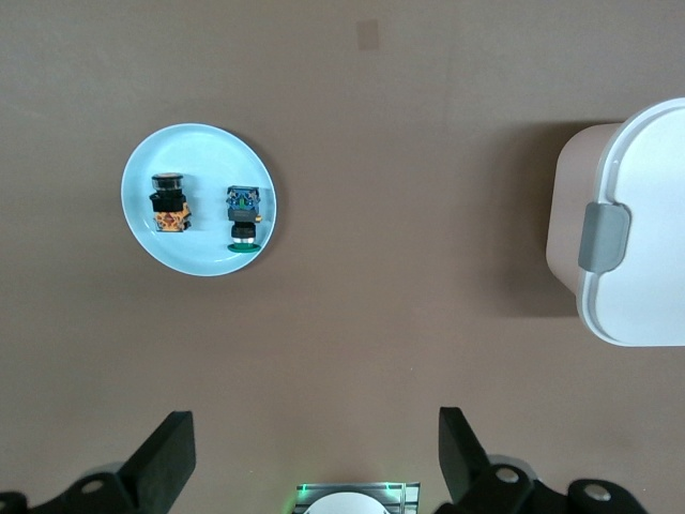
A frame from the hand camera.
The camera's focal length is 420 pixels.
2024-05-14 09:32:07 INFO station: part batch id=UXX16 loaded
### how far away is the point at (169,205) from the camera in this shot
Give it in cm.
48.6 cm from the camera.

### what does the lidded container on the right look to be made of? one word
Plastic

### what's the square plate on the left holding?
The plate is round, not square, and it holds two small component-like parts.

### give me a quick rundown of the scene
A round dish with two small electronic-looking parts sits on a plain brownish surface. A white-lidded container with a grey latch is at the right edge. Black gripper parts show along the bottom.

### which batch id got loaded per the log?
The log shows batch id UXX16 was loaded.

